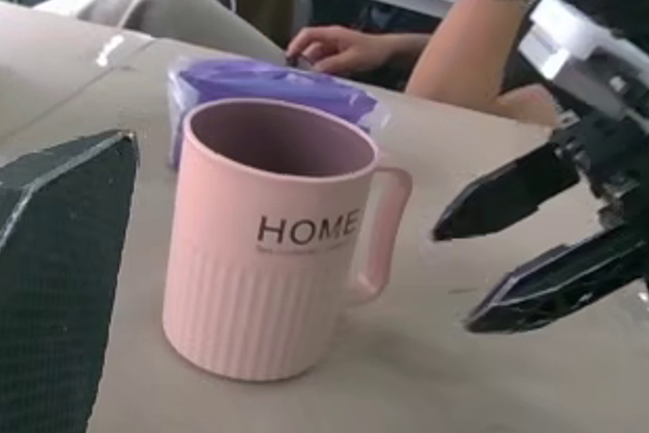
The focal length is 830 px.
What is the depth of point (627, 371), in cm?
38.3
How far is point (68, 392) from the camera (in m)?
0.08
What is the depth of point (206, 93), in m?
0.51
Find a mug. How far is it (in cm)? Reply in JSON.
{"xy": [283, 277], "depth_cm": 30.7}
